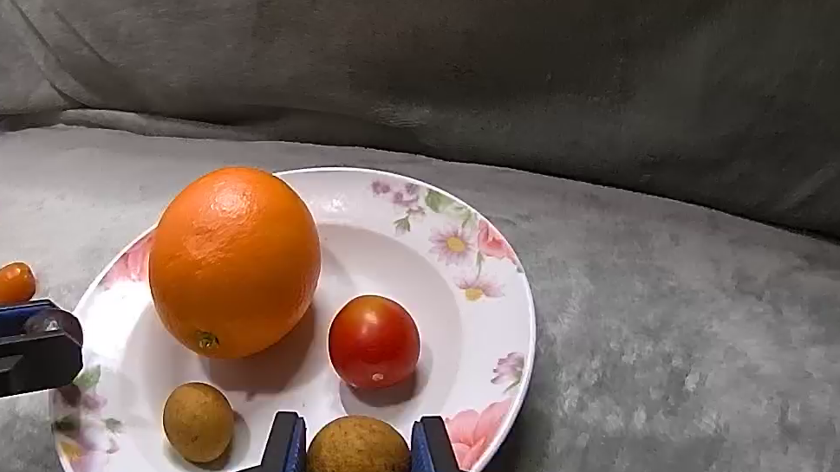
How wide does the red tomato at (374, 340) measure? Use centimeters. 3.0 centimeters
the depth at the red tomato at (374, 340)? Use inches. 6.9 inches
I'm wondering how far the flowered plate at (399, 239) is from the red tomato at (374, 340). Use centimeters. 6.2 centimeters
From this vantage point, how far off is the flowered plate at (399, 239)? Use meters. 0.222 meters
